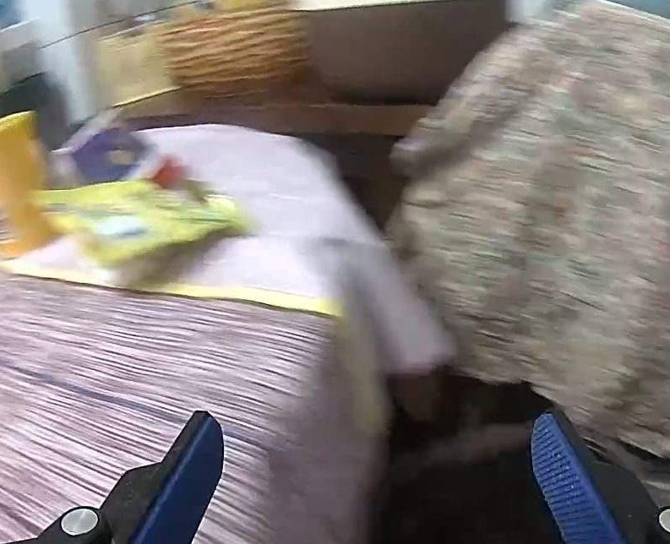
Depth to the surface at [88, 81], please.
95.8 centimeters
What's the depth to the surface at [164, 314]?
27.8 centimeters
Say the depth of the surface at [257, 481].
18.3 centimeters
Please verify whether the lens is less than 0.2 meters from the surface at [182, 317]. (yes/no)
No
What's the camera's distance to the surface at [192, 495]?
9.2 centimeters
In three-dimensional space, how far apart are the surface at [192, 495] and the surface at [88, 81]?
109.2 centimeters
